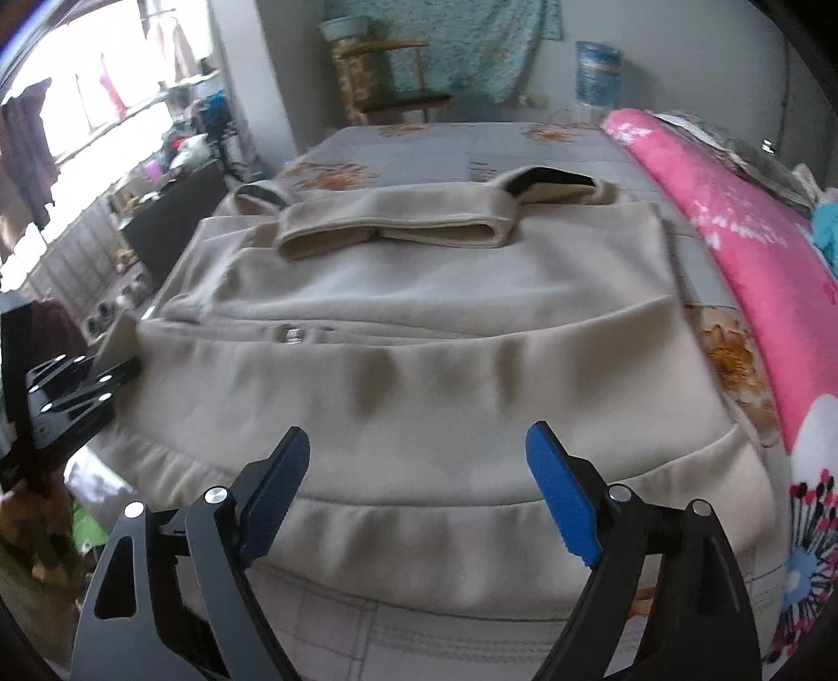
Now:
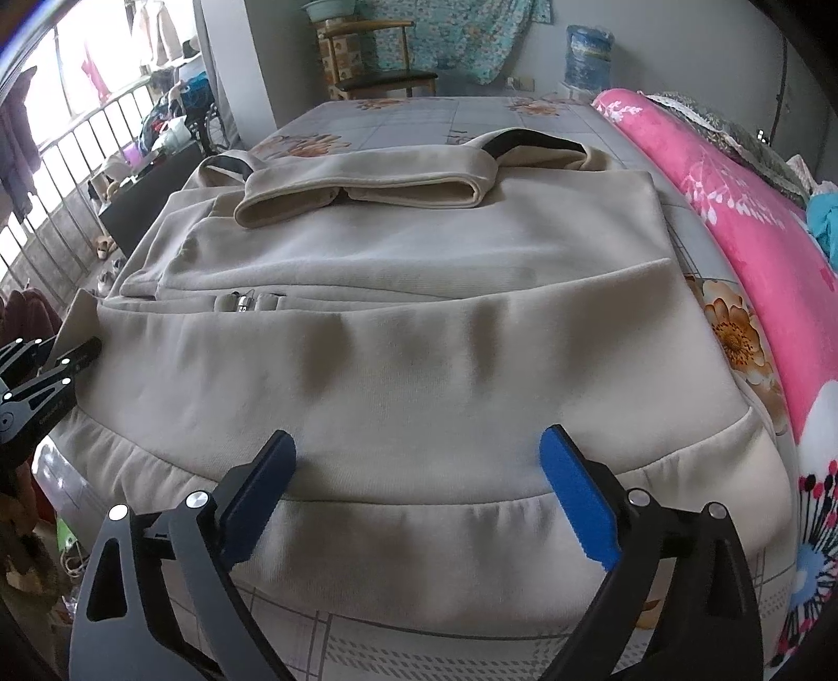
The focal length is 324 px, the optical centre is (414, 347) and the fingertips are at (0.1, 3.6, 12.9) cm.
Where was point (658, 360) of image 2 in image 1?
[656, 385]
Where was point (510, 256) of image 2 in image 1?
[530, 296]
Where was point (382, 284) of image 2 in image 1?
[420, 322]
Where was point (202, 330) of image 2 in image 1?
[255, 358]
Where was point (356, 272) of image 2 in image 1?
[396, 310]
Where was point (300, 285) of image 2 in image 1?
[347, 320]
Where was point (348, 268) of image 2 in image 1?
[389, 306]
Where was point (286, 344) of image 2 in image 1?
[336, 374]
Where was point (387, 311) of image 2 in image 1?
[425, 347]
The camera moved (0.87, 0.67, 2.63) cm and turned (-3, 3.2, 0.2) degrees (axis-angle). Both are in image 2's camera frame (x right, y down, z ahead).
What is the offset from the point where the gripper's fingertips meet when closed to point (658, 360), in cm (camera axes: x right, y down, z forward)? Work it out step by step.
Match in image 1: (656, 385)
Lens distortion: too large to triangulate
Estimated depth: about 11.8 cm
Right of the camera: about 11.3 cm
Down from the camera: about 0.6 cm
From the fingertips = (right, down, depth) - fingertips = (11.3, 0.6, 11.8) - (0.1, 3.6, 12.9) = (11.2, -3.0, -1.1) cm
Between the fingers? no
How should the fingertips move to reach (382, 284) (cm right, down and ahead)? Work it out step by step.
Match in image 1: (420, 322)
Lens distortion: small
Corrected for the turn = (420, 322) rotated by (3, -3.2, -0.2) degrees = (402, 305)
Parallax in y = 305 - 284 = 21 px
Pixels from centre = 305 - 347 = -42 px
Depth = (focal length * move down - pixels from centre * move ahead) / parallax = (324 * 0.67 - (-42) * 2.63) / 21 = (217.08 - (-110.46)) / 21 = 327.54 / 21 = 15.6 cm
Right of the camera = (x - centre x) * depth / focal length = (382 - 414) * 15.6 / 324 = -1.5 cm
Down from the camera = (y - centre y) * depth / focal length = (284 - 347) * 15.6 / 324 = -3.0 cm
From the fingertips = (right, down, depth) - fingertips = (-1.5, -3.0, 15.6) - (0.1, 3.6, 12.9) = (-1.6, -6.6, 2.7) cm
Between the fingers? no
